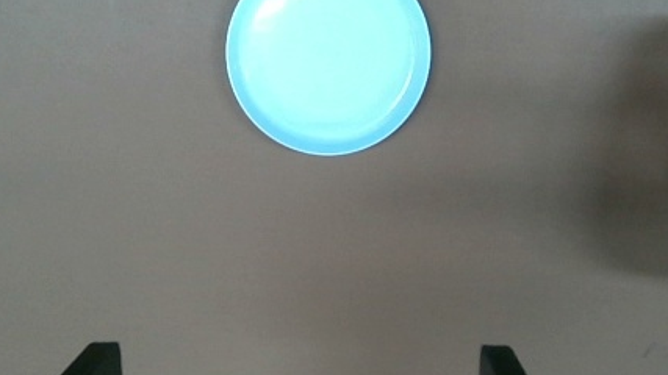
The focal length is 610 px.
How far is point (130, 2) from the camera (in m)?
0.558
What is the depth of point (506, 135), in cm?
58.3
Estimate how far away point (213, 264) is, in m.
0.607
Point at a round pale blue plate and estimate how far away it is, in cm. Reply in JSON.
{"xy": [327, 42], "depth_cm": 56.2}
